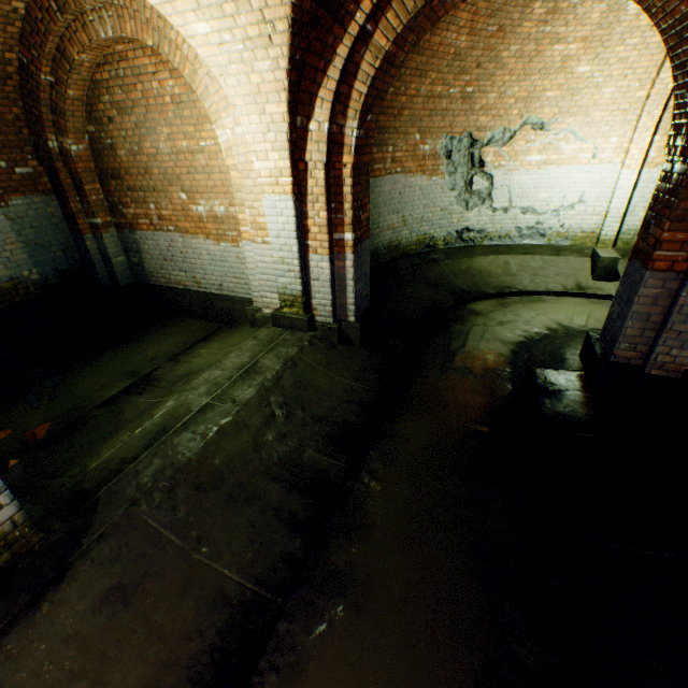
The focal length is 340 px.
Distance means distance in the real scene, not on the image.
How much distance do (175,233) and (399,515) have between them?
18.9 feet

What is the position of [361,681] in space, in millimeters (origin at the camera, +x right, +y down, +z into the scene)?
(109, 2080, 2123)

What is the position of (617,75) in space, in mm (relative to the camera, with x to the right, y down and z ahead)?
(4890, -4794, 6148)

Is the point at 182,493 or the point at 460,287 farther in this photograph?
the point at 460,287

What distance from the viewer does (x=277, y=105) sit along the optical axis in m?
3.73

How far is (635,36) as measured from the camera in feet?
18.4

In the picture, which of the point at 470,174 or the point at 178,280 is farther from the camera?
the point at 470,174

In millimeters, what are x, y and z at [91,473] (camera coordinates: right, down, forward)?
(-2183, 1122, 2979)

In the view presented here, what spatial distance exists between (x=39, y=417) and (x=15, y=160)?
4.33 m

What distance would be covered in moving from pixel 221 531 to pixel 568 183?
8.90 meters

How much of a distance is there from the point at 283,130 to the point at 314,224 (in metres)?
1.08

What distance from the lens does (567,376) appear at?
14.7 feet

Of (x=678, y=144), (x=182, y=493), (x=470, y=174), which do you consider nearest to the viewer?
(x=182, y=493)

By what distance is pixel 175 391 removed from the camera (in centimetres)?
418

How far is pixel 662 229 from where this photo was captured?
331cm

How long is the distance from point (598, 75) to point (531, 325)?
4.67 metres

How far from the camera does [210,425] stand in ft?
11.3

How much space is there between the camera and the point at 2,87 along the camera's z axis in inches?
200

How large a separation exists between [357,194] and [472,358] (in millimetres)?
2907

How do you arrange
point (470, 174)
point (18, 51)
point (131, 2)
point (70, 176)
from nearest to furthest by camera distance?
point (131, 2), point (18, 51), point (70, 176), point (470, 174)

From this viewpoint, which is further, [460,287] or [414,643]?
[460,287]

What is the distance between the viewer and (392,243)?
7.24m

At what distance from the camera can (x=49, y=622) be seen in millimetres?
2088
